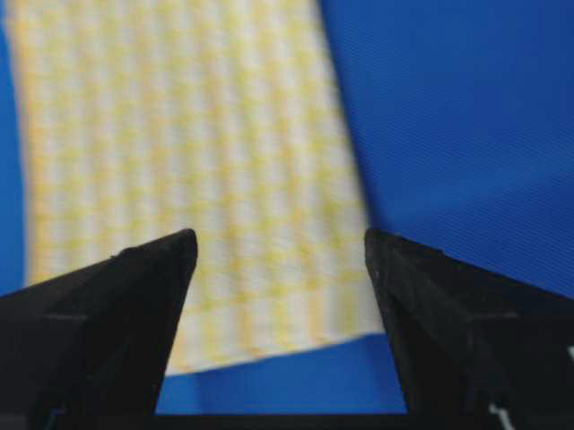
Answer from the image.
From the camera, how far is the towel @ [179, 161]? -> Roughly 23.7 centimeters from the viewpoint.
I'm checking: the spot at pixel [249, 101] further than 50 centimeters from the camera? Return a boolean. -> false
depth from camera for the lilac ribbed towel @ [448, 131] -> There isn't a lilac ribbed towel in this view.
